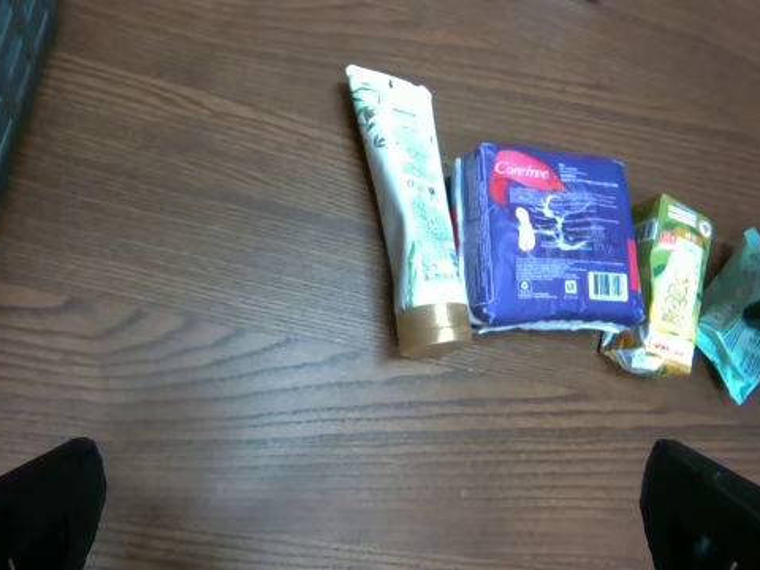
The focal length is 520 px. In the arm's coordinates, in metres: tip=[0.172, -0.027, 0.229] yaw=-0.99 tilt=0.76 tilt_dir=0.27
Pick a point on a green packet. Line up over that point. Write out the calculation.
Green packet: pixel (737, 347)
Where the gripper would land: (252, 433)
Error right in the image ≈ 0.372 m
Error up in the image ≈ 0.067 m
Image right, in the arm's axes = (cos(yaw), sin(yaw)) = (cos(-0.99), sin(-0.99)) = (0.549, -0.836)
Image up, in the arm's axes = (-sin(yaw), cos(yaw)) = (0.836, 0.549)
Move = error right * image right + error up * image up = 0.372 * (0.549, -0.836) + 0.067 * (0.836, 0.549) = (0.260, -0.274) m
Target = tip + move = (0.172, -0.027) + (0.260, -0.274) = (0.432, -0.301) m
Distance to move = sqrt(0.260^2 + (-0.274)^2) = 0.378 m
Lined up already (within 0.02 m)? 0.378 >= 0.02, so no
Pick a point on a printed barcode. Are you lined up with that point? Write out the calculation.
Printed barcode: pixel (607, 284)
Where the gripper would land: (252, 433)
Error right in the image ≈ 0.226 m
Error up in the image ≈ 0.100 m
Image right, in the arm's axes = (cos(yaw), sin(yaw)) = (cos(-0.99), sin(-0.99)) = (0.549, -0.836)
Image up, in the arm's axes = (-sin(yaw), cos(yaw)) = (0.836, 0.549)
Move = error right * image right + error up * image up = 0.226 * (0.549, -0.836) + 0.100 * (0.836, 0.549) = (0.208, -0.134) m
Target = tip + move = (0.172, -0.027) + (0.208, -0.134) = (0.380, -0.161) m
Distance to move = sqrt(0.208^2 + (-0.134)^2) = 0.247 m
Lined up (within 0.02 m)? 0.247 >= 0.02, so no
